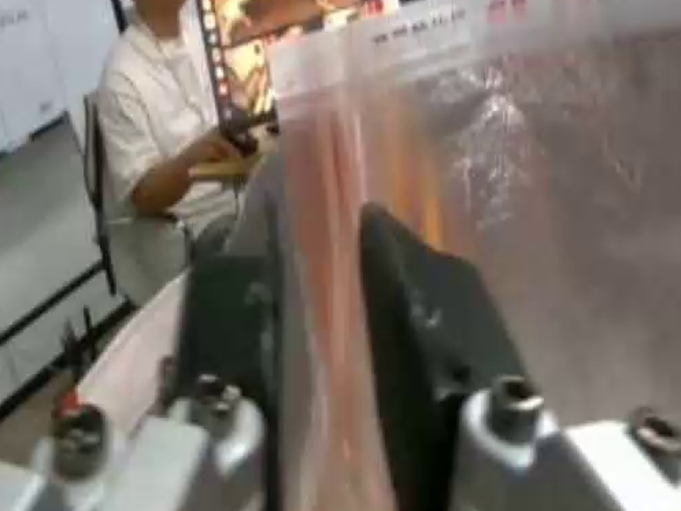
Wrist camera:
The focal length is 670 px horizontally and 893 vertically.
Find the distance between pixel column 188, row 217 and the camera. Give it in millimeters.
1925 millimeters
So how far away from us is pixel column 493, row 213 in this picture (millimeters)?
404 millimeters
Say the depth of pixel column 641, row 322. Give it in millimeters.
371 millimeters
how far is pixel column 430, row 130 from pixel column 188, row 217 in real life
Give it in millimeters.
1608 millimeters
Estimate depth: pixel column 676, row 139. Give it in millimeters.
347 millimeters
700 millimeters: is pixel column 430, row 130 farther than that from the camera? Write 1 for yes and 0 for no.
0
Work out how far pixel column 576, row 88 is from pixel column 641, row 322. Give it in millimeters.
100 millimeters
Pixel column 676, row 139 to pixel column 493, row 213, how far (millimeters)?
97 millimeters
